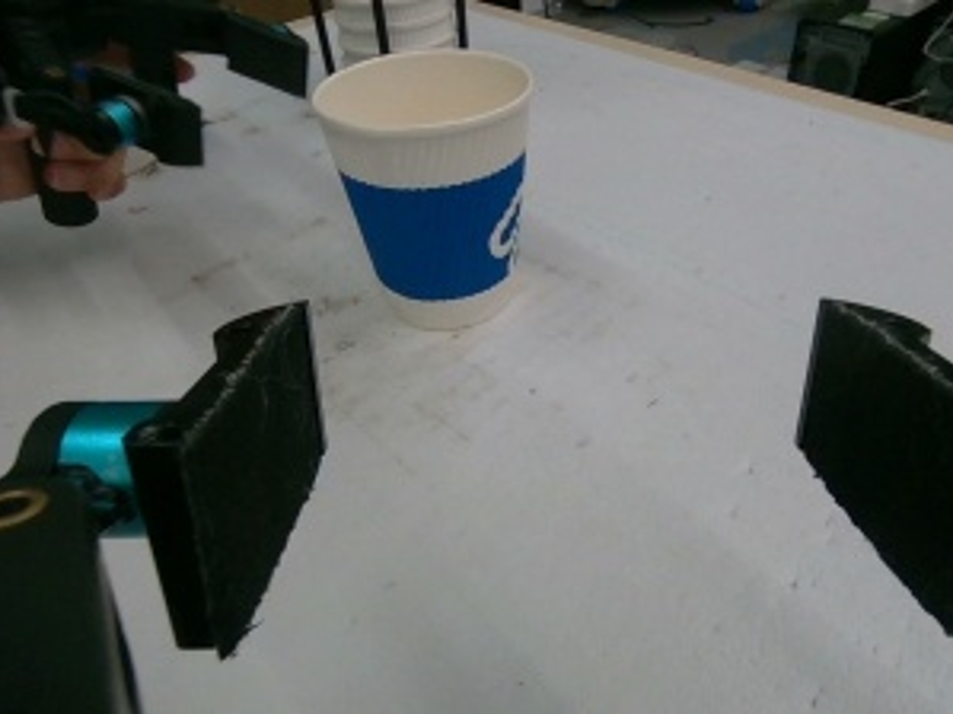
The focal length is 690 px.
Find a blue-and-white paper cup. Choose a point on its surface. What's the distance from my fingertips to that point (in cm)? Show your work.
Where the fingertips would meet: at (560, 434), depth ≈ 11.2 cm
Blue-and-white paper cup: at (396, 141), depth ≈ 22.6 cm
Ahead = object depth - fingertip depth = 22.6 - 11.2 = 11.4 cm
Right of the fingertips ≈ -4.4 cm
Down from the fingertips ≈ -8.7 cm
Straight-line distance = √(ahead² + right² + down²) = √(11.4² + (-4.4)² + (-8.7)²) = 15.0 cm
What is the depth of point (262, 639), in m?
0.195
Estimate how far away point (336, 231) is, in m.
0.353
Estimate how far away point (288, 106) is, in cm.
47.9
